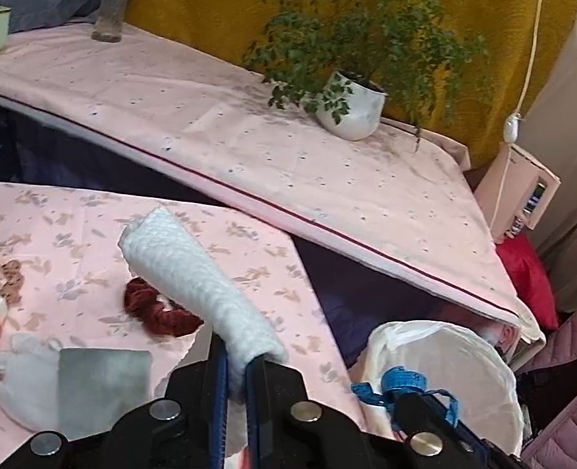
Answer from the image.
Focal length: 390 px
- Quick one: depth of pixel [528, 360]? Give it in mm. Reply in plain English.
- Pixel [528, 360] sits 825 millimeters from the camera.
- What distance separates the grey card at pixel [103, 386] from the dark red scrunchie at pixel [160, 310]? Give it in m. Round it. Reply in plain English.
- The actual distance between the grey card at pixel [103, 386] and the dark red scrunchie at pixel [160, 310] is close to 0.10 meters.
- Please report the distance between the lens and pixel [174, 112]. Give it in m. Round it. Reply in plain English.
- The estimated depth of pixel [174, 112] from the camera is 0.69 meters.
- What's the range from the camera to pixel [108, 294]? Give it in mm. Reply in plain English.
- The z-distance from the camera to pixel [108, 294] is 365 millimeters.
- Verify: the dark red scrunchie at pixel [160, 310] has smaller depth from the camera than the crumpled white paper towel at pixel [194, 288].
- No
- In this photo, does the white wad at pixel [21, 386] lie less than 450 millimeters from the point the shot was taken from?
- Yes
